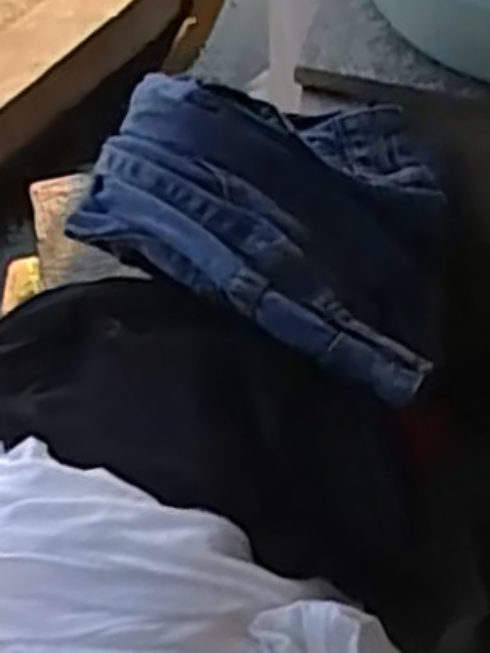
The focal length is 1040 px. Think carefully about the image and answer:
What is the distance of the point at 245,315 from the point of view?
0.464 m

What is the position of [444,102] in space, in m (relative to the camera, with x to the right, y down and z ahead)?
(0.122, -0.138, 0.632)

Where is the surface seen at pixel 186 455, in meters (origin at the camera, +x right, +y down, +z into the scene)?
(-0.025, 0.056, 0.456)

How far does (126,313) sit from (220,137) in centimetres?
9.8

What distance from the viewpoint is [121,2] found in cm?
195.0

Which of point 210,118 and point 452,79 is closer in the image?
point 210,118

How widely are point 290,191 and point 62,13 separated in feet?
5.092

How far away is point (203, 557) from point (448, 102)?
0.342 m

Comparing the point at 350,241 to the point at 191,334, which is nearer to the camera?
the point at 191,334

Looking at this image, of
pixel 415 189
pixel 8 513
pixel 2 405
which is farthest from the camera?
pixel 415 189

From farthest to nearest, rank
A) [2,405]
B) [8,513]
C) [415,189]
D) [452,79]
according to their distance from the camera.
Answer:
[452,79], [415,189], [2,405], [8,513]

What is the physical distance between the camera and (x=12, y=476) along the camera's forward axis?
1.457 feet

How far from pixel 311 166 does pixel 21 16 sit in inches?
62.81

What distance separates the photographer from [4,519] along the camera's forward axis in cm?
43.4

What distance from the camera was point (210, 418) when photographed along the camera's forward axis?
460 millimetres

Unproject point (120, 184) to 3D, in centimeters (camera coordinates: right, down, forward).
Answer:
(-5.9, -6.8, 50.4)

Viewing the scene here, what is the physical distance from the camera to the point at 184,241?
0.480 meters

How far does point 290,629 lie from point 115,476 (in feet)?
0.319

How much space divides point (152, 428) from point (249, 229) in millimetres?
100

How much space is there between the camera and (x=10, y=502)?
0.437 metres

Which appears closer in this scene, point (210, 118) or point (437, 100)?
point (210, 118)

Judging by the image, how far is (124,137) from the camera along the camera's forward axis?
1.703ft

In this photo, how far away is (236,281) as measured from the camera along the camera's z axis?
1.515 feet
